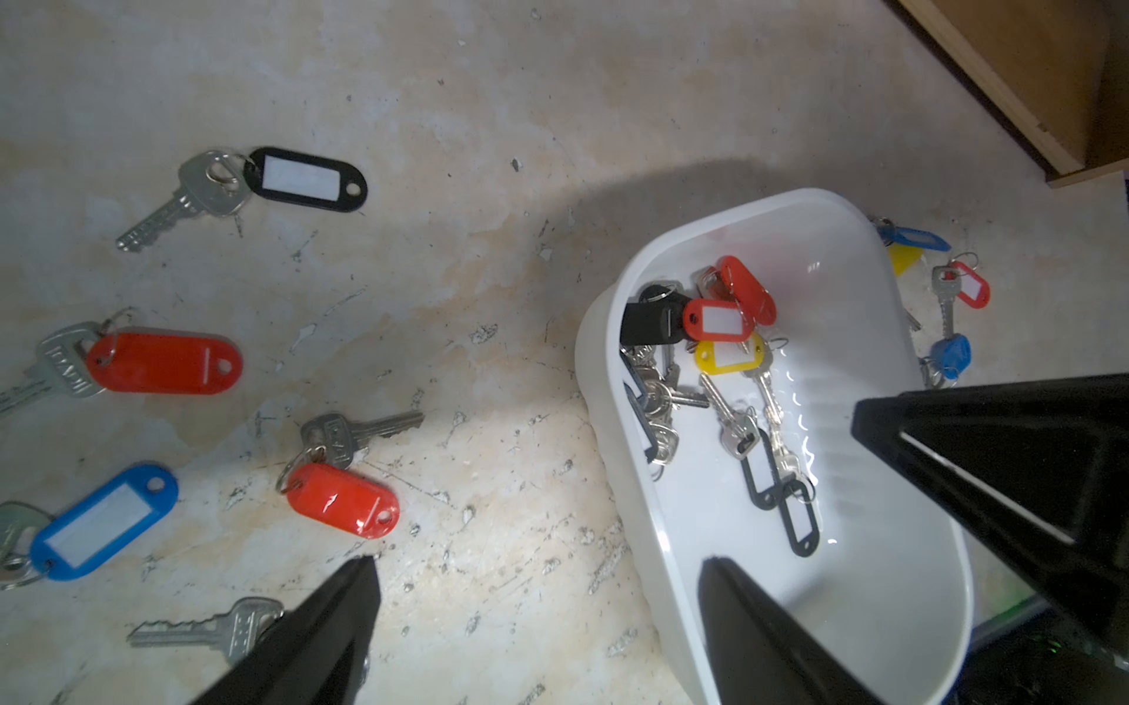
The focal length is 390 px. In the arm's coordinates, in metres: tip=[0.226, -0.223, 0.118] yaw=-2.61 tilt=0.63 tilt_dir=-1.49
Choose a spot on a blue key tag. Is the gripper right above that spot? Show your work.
Blue key tag: at (127, 505)
Going straight down, the gripper lands at: (487, 480)
Gap right in the image ≈ -0.140 m
Gap up in the image ≈ 0.000 m
Image right, in the arm's axes = (cos(yaw), sin(yaw)) = (cos(-2.61), sin(-2.61)) = (-0.862, -0.507)
Image up, in the arm's axes = (-sin(yaw), cos(yaw)) = (0.507, -0.862)
Move = gap right × image right + gap up × image up = -0.140 × (-0.862, -0.507) + 0.000 × (0.507, -0.862) = (0.121, 0.071) m
Target = tip + move = (0.226, -0.223) + (0.121, 0.071) = (0.347, -0.152) m
Distance to move = √(0.121² + 0.071²) = 0.140 m
Lined up (within 0.02 m)? 0.140 ≥ 0.02, so no
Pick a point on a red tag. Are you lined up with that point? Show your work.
Red tag: at (154, 363)
Going straight down, the gripper lands at: (487, 480)
Gap right in the image ≈ -0.134 m
Gap up in the image ≈ 0.053 m
Image right, in the arm's axes = (cos(yaw), sin(yaw)) = (cos(-2.61), sin(-2.61)) = (-0.862, -0.507)
Image up, in the arm's axes = (-sin(yaw), cos(yaw)) = (0.507, -0.862)
Move = gap right × image right + gap up × image up = -0.134 × (-0.862, -0.507) + 0.053 × (0.507, -0.862) = (0.142, 0.022) m
Target = tip + move = (0.226, -0.223) + (0.142, 0.022) = (0.368, -0.201) m
Distance to move = √(0.142² + 0.022²) = 0.144 m
Lined up (within 0.02 m)? 0.144 ≥ 0.02, so no
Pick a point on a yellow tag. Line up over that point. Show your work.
Yellow tag: at (719, 358)
Going straight down, the gripper lands at: (487, 480)
Gap right in the image ≈ 0.133 m
Gap up in the image ≈ 0.059 m
Image right, in the arm's axes = (cos(yaw), sin(yaw)) = (cos(-2.61), sin(-2.61)) = (-0.862, -0.507)
Image up, in the arm's axes = (-sin(yaw), cos(yaw)) = (0.507, -0.862)
Move = gap right × image right + gap up × image up = 0.133 × (-0.862, -0.507) + 0.059 × (0.507, -0.862) = (-0.085, -0.118) m
Target = tip + move = (0.226, -0.223) + (-0.085, -0.118) = (0.141, -0.341) m
Distance to move = √((-0.085)² + (-0.118)²) = 0.145 m
Already lined up (within 0.02 m)? 0.145 ≥ 0.02, so no
